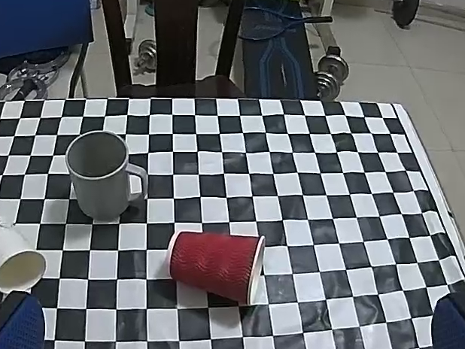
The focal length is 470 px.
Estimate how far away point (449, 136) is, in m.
1.96
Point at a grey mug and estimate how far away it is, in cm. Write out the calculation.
Position in the image: (97, 159)
Opposite edges: (76, 137), (126, 208)
Apparent span = √((126 − 76)² + (208 − 137)²) = 87 px
Real span ≈ 12.1 cm
Distance = focal length × real span ÷ apparent span = 470 × 12.1 ÷ 87 = 65.4 cm
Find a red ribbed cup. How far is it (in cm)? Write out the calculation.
Position in the image: (223, 264)
Opposite edges: (168, 260), (260, 271)
Apparent span = √((260 − 168)² + (271 − 260)²) = 93 px
Real span ≈ 11.3 cm
Distance = focal length × real span ÷ apparent span = 470 × 11.3 ÷ 93 = 57.1 cm
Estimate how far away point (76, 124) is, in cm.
76.3
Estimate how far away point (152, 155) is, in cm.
73.4
